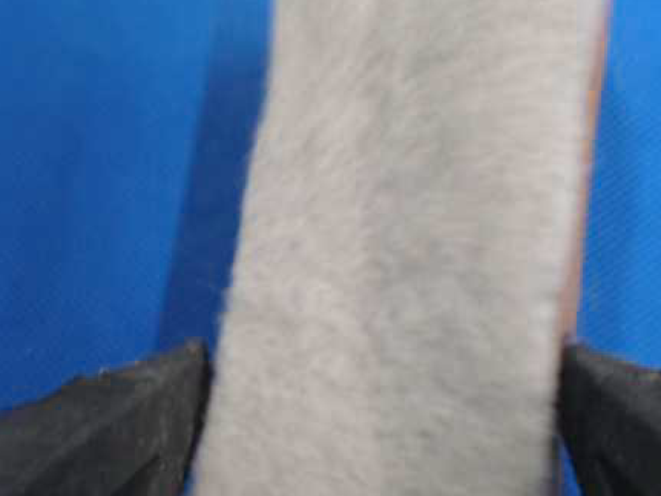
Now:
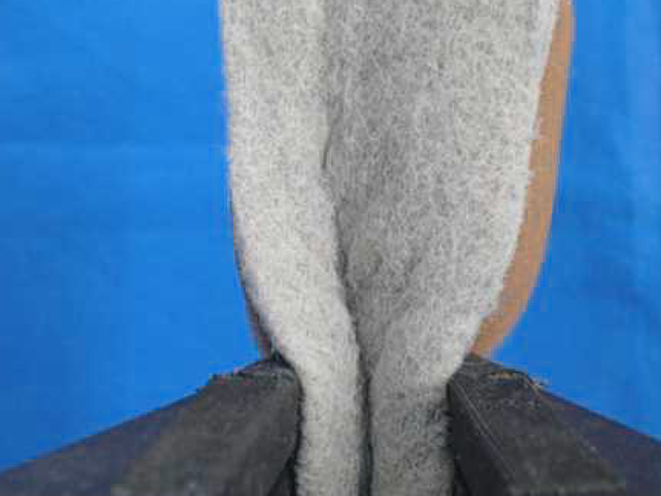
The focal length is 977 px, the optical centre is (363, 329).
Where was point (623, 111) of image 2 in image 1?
out of view
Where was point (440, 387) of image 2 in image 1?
moved
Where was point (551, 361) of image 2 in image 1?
out of view
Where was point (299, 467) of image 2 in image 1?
moved
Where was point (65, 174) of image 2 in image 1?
out of view
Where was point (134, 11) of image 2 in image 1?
out of view
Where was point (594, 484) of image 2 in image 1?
on the gripper
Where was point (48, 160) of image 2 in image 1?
out of view
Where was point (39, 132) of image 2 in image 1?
out of view
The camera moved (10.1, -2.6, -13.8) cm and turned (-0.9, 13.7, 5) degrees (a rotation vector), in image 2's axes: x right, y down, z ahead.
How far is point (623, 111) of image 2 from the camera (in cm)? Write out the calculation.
In image 1: out of view, so can't triangulate
Depth ≈ 31.8 cm
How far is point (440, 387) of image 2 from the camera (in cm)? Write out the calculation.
In image 1: it moved, so can't triangulate
Depth ≈ 13.2 cm
